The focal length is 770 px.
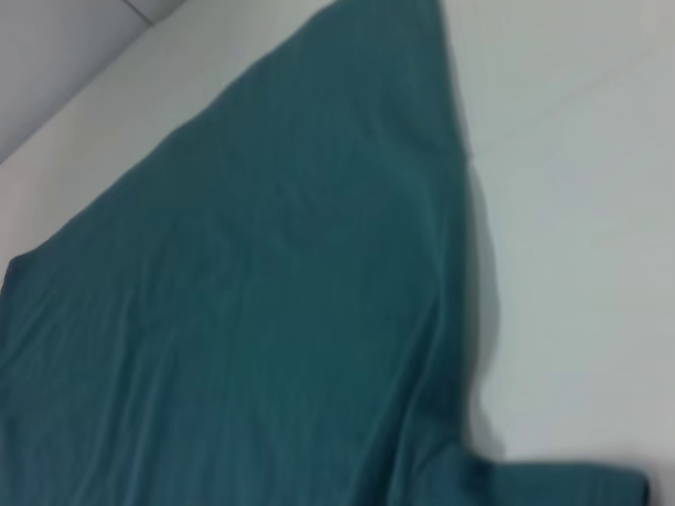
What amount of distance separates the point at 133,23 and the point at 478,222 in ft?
2.535

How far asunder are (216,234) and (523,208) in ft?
0.844

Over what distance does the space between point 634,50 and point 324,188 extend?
0.192 m

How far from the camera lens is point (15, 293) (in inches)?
30.05

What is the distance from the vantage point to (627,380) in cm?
25.8

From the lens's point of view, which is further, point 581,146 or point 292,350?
point 292,350

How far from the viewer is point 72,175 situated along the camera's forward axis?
34.55 inches

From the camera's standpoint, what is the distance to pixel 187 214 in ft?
1.936

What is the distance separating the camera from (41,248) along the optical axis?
795 millimetres

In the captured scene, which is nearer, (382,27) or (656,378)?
(656,378)

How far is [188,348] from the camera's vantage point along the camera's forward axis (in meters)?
0.473

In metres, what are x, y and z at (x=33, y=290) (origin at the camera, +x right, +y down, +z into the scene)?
(-0.283, 0.035, 0.733)

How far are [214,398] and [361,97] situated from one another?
8.27 inches

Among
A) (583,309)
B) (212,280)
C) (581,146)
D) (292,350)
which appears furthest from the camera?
(212,280)

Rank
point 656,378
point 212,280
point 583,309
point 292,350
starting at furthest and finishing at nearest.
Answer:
point 212,280 > point 292,350 > point 583,309 > point 656,378

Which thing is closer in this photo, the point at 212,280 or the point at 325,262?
the point at 325,262

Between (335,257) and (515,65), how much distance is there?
13.7cm

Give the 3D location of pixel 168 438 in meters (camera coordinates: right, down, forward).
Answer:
(-0.094, 0.104, 0.432)

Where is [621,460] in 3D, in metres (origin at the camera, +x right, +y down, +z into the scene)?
(0.090, 0.066, 0.244)

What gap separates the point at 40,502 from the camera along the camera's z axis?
19.47 inches

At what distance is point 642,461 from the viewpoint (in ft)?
0.785

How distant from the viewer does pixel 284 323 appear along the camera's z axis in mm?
416

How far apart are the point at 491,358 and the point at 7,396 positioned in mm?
467
